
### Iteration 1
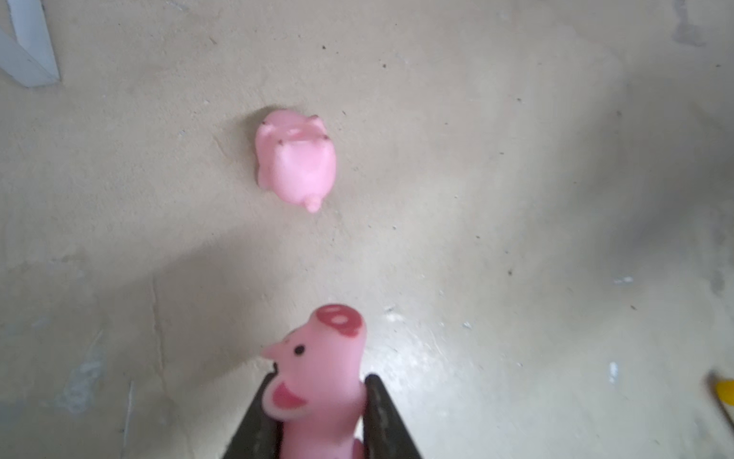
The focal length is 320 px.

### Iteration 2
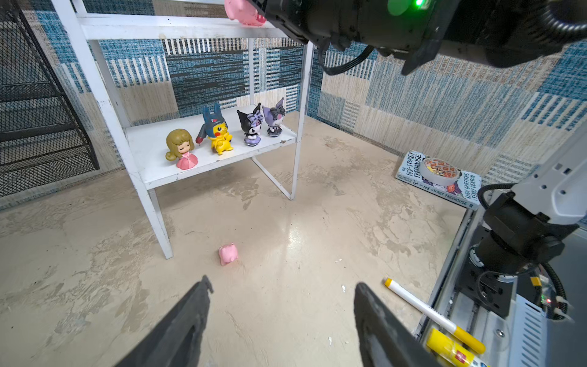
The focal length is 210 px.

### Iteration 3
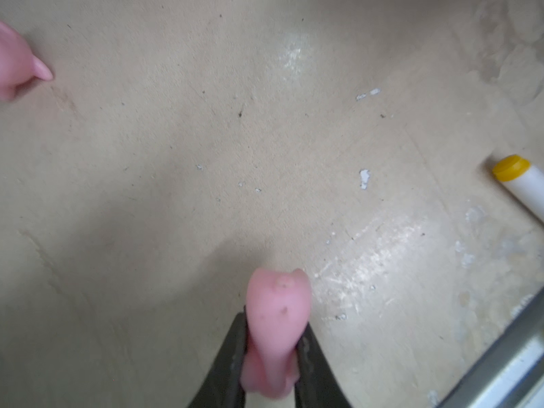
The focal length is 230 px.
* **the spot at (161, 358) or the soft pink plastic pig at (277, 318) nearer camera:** the soft pink plastic pig at (277, 318)
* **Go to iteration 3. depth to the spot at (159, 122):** 0.137 metres
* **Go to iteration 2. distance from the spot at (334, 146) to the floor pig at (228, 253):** 0.526 metres
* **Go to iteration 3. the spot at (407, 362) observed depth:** 0.126 metres
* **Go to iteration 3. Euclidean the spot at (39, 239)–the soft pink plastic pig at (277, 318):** 0.144 metres
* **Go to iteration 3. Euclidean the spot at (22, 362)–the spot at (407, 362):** 0.206 metres
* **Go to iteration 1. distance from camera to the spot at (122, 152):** 0.127 metres
